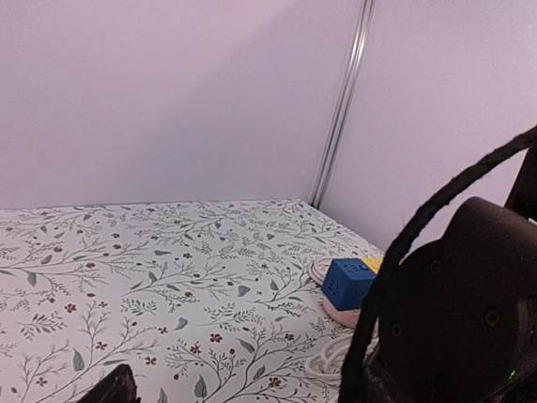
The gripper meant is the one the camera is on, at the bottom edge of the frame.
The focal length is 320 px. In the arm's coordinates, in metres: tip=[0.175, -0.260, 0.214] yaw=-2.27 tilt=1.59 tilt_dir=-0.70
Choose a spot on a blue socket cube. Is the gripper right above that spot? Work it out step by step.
Blue socket cube: at (348, 279)
Going straight down, the gripper lands: below the picture
Gap right in the picture ≈ 0.183 m
Gap up in the picture ≈ 0.303 m
Picture right, in the arm's axes = (cos(yaw), sin(yaw)) = (cos(-2.27), sin(-2.27)) = (-0.644, -0.765)
Picture up, in the arm's axes = (-sin(yaw), cos(yaw)) = (0.765, -0.644)
Move = gap right * picture right + gap up * picture up = 0.183 * (-0.644, -0.765) + 0.303 * (0.765, -0.644) = (0.114, -0.335) m
Target = tip + move = (0.175, -0.260) + (0.114, -0.335) = (0.289, -0.595) m
Distance to move = sqrt(0.114^2 + (-0.335)^2) = 0.354 m
Lined up (within 0.02 m)? 0.354 >= 0.02, so no
